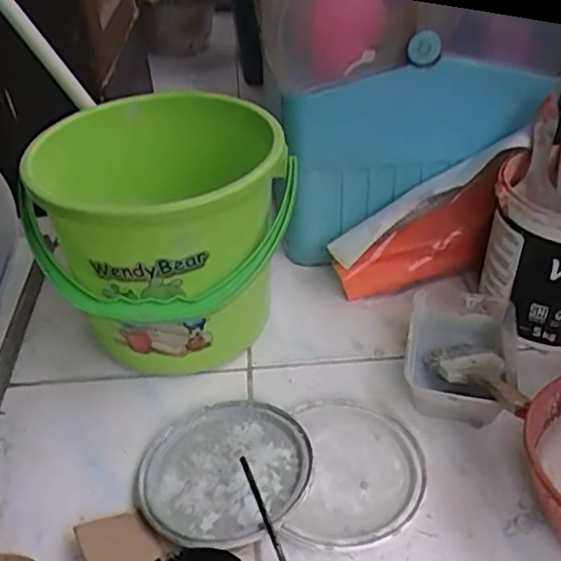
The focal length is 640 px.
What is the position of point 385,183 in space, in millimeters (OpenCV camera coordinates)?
(146, -135, 912)

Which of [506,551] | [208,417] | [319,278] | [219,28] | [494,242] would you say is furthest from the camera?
[219,28]

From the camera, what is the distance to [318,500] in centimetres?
63.3

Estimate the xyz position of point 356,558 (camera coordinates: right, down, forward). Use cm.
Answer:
(6.9, 25.4, 58.3)

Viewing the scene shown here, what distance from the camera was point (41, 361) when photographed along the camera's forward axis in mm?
812

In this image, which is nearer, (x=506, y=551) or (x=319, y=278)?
(x=506, y=551)

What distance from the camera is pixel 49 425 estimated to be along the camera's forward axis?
0.738 m

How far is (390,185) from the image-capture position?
911mm

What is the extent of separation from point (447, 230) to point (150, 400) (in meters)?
0.457

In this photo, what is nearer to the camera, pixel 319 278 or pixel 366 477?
pixel 366 477

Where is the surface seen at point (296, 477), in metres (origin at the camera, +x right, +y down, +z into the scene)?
(0.016, 0.196, 0.636)

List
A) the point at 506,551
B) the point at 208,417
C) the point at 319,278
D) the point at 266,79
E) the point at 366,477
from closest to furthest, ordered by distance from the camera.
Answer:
1. the point at 506,551
2. the point at 366,477
3. the point at 208,417
4. the point at 319,278
5. the point at 266,79

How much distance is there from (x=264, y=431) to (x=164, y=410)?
13.0 cm

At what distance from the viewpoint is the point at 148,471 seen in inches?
25.91

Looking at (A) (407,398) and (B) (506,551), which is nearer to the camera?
(B) (506,551)

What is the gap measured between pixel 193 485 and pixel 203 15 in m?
1.432

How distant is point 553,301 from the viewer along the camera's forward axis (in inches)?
30.88

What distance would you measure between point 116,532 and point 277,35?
0.645 metres

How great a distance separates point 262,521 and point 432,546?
0.160 metres

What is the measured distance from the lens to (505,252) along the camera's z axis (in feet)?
2.620

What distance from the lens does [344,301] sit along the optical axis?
0.891 meters

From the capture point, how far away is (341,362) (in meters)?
0.799

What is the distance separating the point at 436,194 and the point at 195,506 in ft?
1.726
